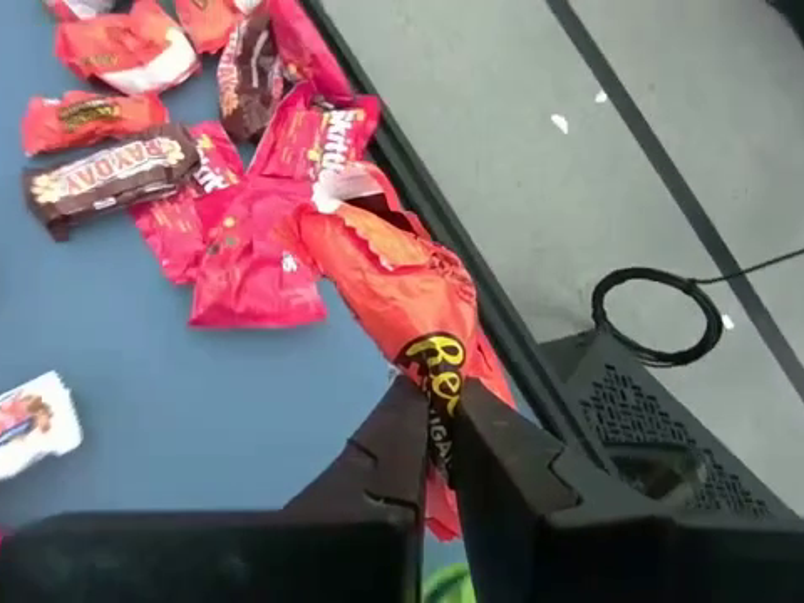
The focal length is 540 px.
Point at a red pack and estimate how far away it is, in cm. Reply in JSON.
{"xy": [317, 136], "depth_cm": 32.7}
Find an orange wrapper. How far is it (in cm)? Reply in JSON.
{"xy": [402, 282], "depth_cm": 9.9}
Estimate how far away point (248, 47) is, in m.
0.327
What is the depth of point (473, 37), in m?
1.442
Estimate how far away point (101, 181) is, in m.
0.291
